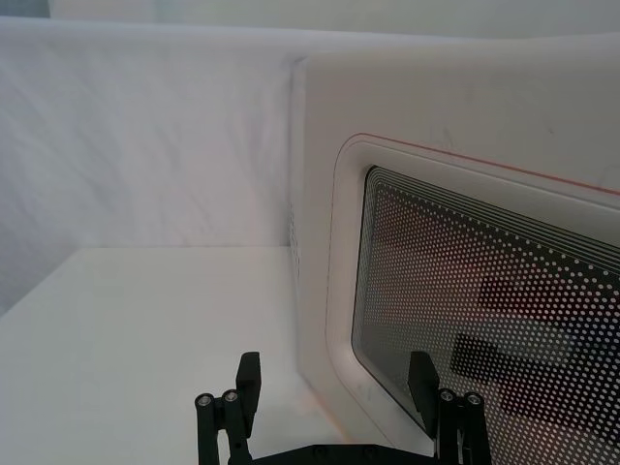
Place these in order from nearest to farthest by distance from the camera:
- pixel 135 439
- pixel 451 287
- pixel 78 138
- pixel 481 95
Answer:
pixel 481 95 → pixel 451 287 → pixel 135 439 → pixel 78 138

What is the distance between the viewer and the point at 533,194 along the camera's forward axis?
0.394ft

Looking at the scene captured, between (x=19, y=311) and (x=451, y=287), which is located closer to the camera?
(x=451, y=287)

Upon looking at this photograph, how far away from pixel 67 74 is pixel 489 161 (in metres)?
0.515

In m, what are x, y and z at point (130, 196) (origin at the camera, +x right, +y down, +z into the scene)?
(-0.254, -0.051, 0.530)

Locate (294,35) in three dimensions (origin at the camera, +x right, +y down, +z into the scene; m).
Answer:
(-0.024, -0.244, 0.472)

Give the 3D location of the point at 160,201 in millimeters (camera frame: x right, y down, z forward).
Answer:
(-214, -44, 537)

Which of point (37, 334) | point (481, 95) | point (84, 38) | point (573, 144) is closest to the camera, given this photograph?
point (573, 144)

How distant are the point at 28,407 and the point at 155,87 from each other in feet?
1.199

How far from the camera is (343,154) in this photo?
0.220 m

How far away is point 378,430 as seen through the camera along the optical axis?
230 mm

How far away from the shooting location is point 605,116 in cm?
9.9

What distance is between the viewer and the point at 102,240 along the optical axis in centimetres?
55.2

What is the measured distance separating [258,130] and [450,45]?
0.390 m

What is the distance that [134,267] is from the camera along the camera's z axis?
0.502 metres

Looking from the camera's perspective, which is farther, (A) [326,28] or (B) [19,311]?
(A) [326,28]

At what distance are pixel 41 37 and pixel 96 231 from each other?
9.76 inches

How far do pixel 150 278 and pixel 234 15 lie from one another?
1.291 feet

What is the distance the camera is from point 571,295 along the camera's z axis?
0.123 m

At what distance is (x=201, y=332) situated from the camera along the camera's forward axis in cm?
39.1

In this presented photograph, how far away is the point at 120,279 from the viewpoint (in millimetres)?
475

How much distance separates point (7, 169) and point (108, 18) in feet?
0.862

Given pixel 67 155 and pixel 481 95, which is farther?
pixel 67 155
